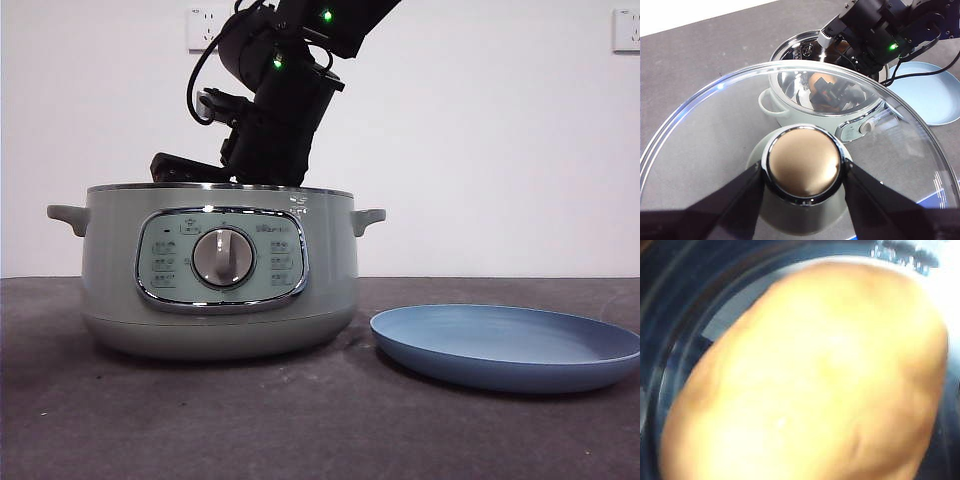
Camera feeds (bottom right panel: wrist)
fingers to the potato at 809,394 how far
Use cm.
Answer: approx 4.6 cm
